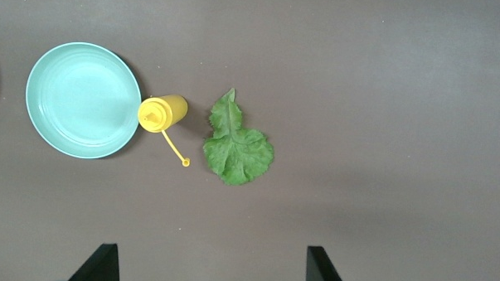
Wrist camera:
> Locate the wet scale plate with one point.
This photo doesn't show any wet scale plate.
